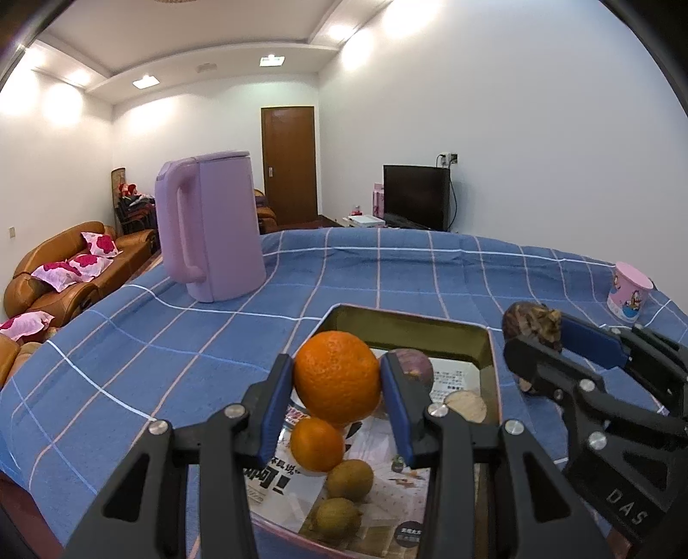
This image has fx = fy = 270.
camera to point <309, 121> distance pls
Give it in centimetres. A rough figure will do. It's roughly 366 centimetres from the lens.
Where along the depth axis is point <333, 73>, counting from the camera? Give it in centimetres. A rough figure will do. It's 276 centimetres away.
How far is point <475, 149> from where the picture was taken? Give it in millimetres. Looks like 1254 millimetres.
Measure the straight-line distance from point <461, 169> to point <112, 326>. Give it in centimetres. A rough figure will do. About 181 centimetres.
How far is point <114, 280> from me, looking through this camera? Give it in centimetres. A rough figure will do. Depth: 167 centimetres.
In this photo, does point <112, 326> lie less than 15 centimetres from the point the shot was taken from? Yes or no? No.
